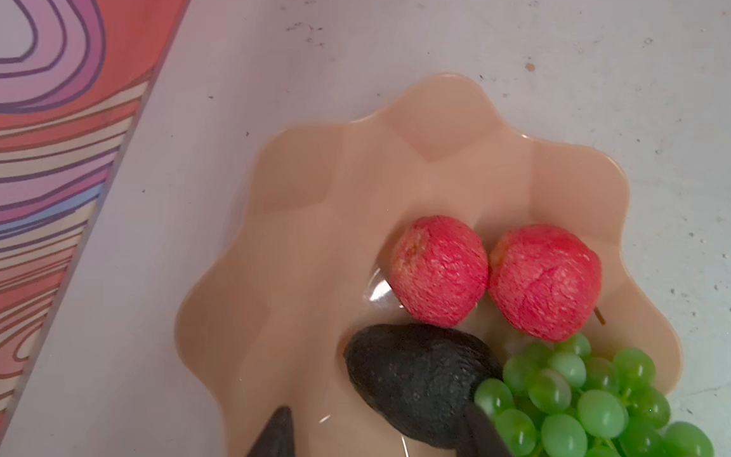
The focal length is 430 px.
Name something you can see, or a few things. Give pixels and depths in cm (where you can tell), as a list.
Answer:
- fruit bowl (338, 162)
- avocado (411, 378): 23.6 cm
- grapes (605, 432): 18.9 cm

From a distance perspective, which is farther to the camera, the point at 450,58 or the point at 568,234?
the point at 450,58

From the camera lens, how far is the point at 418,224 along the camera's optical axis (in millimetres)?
247

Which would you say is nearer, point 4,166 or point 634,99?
point 634,99

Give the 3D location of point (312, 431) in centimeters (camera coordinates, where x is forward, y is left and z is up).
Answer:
(27.8, 3.3, -11.8)

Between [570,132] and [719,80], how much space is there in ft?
0.299

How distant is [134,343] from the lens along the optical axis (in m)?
0.396

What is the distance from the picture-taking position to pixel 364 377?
25.3cm

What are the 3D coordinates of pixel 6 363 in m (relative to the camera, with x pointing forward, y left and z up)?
(0.451, 0.365, -0.126)

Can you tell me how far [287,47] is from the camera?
40.3cm

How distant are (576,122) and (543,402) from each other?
7.03 inches

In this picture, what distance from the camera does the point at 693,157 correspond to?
257mm

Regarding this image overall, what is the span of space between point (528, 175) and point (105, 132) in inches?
17.78

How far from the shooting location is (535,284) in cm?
21.6

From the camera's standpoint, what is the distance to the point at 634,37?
0.284 meters

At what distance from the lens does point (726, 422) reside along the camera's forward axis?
0.756 feet

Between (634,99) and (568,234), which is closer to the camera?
(568,234)

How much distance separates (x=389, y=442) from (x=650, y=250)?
0.193m
